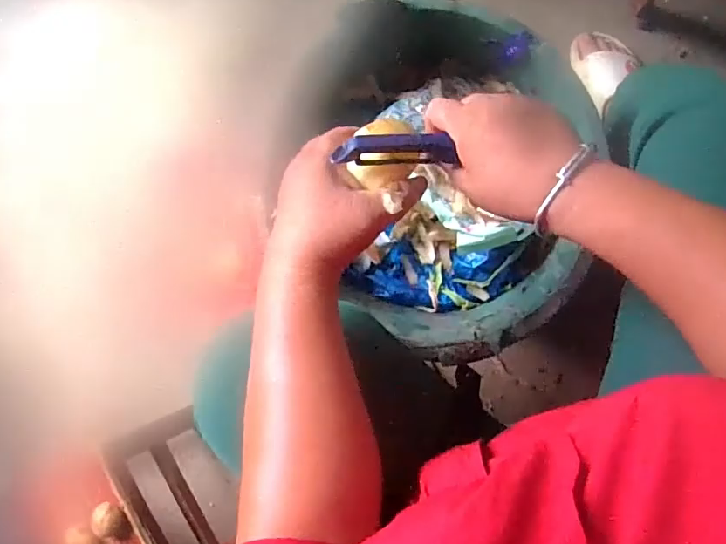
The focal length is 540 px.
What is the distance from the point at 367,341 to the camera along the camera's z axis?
0.456 metres

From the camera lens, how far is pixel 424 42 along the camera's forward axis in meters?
0.585

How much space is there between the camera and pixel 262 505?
0.287 meters

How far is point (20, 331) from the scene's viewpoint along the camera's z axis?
76.9 centimetres

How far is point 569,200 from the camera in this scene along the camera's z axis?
29.9 centimetres

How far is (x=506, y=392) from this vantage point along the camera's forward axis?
770mm

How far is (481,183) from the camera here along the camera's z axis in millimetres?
335

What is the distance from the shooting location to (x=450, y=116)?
33.7 cm

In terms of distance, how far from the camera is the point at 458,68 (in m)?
0.592

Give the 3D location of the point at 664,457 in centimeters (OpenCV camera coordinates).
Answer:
(11.7, 6.3, 17.2)

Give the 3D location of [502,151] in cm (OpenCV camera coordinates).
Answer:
(8.4, -7.5, 31.5)

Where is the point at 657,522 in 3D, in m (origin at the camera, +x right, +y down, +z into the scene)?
(0.107, 0.081, 0.153)
